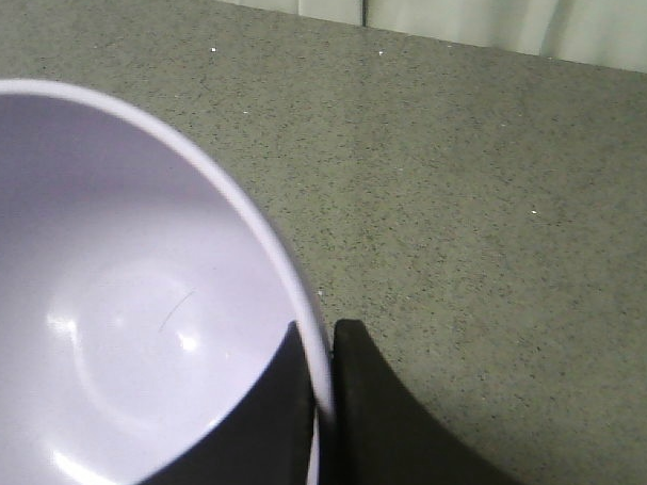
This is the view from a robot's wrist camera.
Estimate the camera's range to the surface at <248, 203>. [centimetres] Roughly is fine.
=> 11
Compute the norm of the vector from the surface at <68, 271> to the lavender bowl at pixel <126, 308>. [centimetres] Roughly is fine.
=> 2
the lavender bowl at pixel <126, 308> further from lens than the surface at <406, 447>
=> Yes
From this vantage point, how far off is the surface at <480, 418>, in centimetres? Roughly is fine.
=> 43
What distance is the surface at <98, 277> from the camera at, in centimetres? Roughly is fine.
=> 16
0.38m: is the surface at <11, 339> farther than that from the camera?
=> No
